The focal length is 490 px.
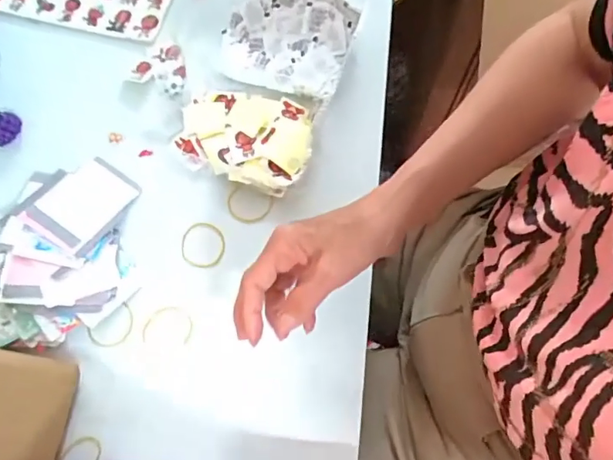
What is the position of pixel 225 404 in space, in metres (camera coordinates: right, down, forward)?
(-0.070, 0.150, 0.416)

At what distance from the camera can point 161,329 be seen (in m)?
0.439

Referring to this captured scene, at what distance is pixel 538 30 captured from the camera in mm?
382

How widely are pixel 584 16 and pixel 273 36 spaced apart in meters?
0.291

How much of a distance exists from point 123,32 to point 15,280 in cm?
29.1

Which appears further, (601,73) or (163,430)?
(163,430)

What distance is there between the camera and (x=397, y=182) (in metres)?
0.349

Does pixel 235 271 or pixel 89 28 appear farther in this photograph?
pixel 89 28

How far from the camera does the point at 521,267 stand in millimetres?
345

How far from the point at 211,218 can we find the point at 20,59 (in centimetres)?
28.1

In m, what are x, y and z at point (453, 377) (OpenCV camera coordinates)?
(0.130, 0.131, 0.428)

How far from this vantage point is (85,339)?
42.9 centimetres

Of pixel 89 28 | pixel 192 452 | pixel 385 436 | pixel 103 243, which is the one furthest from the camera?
pixel 89 28

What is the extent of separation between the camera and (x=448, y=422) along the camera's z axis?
0.440 meters

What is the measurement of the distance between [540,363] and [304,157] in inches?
11.06

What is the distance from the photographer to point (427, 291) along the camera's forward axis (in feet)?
1.513

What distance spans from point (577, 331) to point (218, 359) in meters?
0.282

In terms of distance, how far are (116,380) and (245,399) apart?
11.6cm

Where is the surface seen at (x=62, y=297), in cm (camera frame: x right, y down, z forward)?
(-21.1, 5.9, 42.5)

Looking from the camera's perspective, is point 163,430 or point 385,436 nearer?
point 163,430

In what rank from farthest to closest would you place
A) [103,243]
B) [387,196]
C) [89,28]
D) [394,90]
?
[394,90], [89,28], [103,243], [387,196]

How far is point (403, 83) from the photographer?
0.679m

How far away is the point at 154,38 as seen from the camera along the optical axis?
547 millimetres
